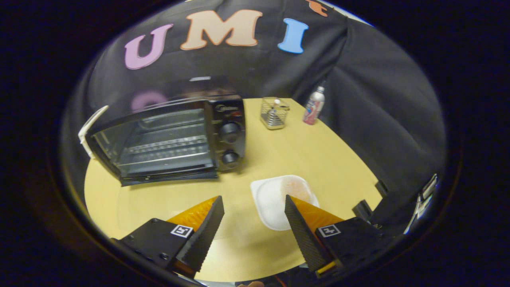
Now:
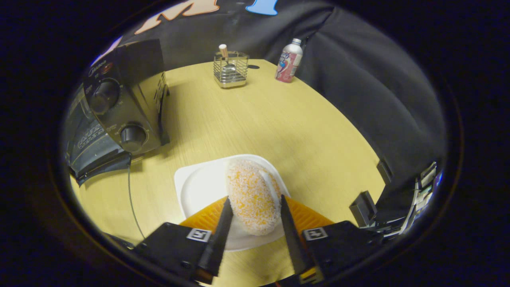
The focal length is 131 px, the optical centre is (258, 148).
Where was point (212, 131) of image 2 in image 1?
[268, 160]
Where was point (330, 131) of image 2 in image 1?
[340, 162]
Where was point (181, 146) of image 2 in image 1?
[249, 168]
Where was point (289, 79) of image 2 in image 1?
[313, 122]
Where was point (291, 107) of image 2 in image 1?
[315, 146]
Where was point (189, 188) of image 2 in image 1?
[260, 193]
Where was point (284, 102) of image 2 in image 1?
[311, 142]
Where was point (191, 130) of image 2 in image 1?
[253, 159]
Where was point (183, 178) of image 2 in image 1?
[256, 188]
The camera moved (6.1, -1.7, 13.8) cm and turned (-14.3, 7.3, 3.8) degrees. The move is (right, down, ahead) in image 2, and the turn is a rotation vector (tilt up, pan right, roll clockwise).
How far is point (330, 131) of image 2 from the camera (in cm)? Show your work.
In image 1: (340, 162)
Lens distortion: too large to triangulate
Estimated depth ≈ 25.7 cm
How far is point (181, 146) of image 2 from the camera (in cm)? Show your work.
In image 1: (249, 168)
Lens distortion: too large to triangulate
Estimated depth ≈ 18.5 cm
